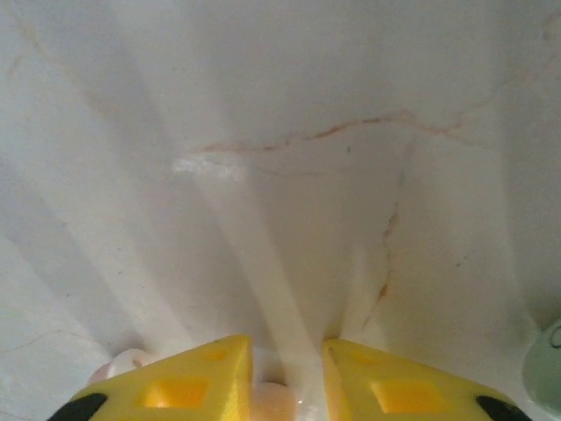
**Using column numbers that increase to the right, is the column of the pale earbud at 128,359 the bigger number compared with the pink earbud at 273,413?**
no

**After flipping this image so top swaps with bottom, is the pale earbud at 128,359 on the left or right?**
left

